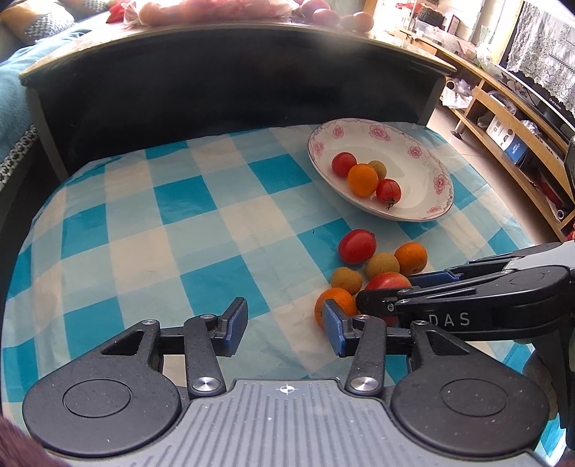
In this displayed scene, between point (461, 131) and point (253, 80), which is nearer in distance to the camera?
point (253, 80)

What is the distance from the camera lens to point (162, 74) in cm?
23.3

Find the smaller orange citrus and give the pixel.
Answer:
(339, 294)

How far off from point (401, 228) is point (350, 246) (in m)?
0.084

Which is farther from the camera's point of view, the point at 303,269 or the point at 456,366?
the point at 303,269

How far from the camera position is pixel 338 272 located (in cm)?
20.6

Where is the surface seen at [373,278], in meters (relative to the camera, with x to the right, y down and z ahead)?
(0.066, 0.028, 0.211)

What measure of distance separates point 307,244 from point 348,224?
0.050 m

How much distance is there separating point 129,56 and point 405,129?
409 mm

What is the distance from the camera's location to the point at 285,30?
9.06 inches

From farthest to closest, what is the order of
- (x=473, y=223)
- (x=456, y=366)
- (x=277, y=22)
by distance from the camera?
(x=473, y=223) → (x=277, y=22) → (x=456, y=366)

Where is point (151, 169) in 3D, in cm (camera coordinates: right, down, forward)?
(-15.4, -8.2, 26.3)

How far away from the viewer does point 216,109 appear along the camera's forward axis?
29.1 cm

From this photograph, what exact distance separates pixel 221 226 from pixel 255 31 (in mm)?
213

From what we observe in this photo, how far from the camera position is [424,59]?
0.288 meters

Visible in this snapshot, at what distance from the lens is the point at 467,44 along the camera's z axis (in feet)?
3.002

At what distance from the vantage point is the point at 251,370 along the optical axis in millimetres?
166

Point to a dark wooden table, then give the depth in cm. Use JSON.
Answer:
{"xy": [230, 72], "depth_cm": 25.9}

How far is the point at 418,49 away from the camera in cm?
34.2
